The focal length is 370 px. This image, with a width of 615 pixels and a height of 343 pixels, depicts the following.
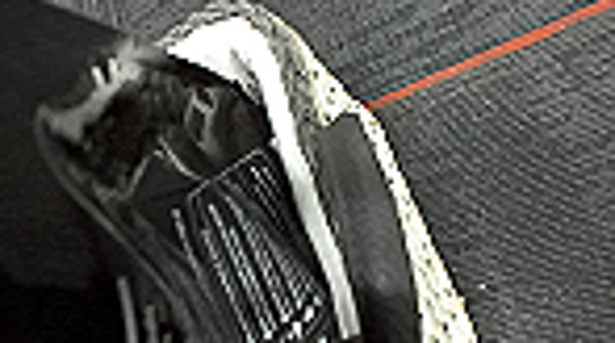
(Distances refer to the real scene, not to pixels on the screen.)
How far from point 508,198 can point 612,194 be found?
0.062m

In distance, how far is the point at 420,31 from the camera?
30.8 centimetres

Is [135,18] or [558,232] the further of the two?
[135,18]

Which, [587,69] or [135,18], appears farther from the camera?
[135,18]

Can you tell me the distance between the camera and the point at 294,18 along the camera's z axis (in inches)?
14.10

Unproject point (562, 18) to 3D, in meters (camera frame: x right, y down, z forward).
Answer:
(0.187, -0.112, 0.266)

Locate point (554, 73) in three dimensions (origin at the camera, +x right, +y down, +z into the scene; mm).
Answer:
(179, -71, 263)

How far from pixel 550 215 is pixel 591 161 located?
1.79 inches

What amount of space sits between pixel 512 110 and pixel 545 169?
4.9 centimetres

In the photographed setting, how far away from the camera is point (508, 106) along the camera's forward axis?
272 mm

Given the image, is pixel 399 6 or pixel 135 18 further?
pixel 135 18

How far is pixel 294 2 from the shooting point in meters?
0.361

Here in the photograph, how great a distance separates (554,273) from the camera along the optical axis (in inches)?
9.58

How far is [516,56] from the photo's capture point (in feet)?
0.902

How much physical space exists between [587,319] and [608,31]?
7.80 inches

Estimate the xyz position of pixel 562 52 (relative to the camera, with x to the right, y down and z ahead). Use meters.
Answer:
(0.185, -0.086, 0.262)

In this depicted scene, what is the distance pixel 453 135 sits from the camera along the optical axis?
0.285 metres

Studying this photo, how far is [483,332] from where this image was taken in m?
0.254

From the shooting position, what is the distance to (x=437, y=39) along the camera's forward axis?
0.302 m

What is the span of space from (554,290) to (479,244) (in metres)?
0.054

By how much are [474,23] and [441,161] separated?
11.4 cm
